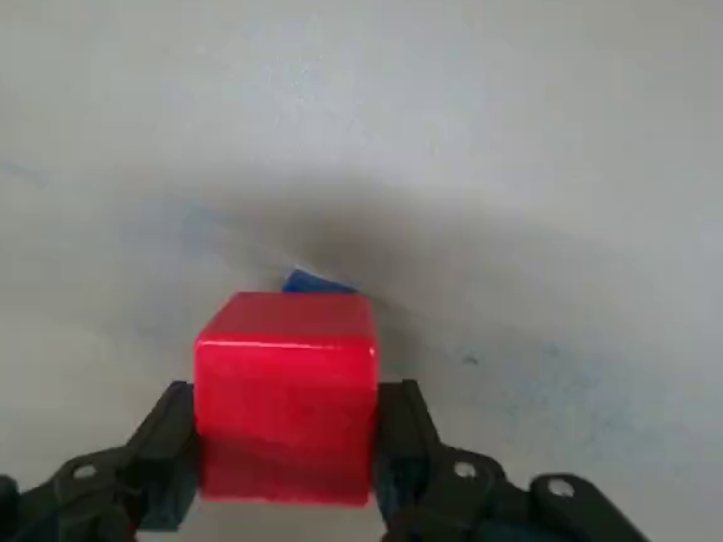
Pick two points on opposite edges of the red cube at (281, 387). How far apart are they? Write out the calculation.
Physical span ≈ 4.4 cm
Edges: (193, 384), (377, 391)
Span in pixels = √((377 - 193)² + (391 - 384)²) = 184 px
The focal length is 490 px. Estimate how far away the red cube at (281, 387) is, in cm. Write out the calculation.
Distance = focal length × physical span / span in pixels = 490 × 4.4 / 184 = 11.7 cm
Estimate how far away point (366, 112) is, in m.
0.217
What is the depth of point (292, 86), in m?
0.216
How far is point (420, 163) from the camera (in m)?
0.219
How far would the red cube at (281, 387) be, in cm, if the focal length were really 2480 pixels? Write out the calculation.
Distance = focal length × physical span / span in pixels = 2480 × 4.4 / 184 = 59.3 cm
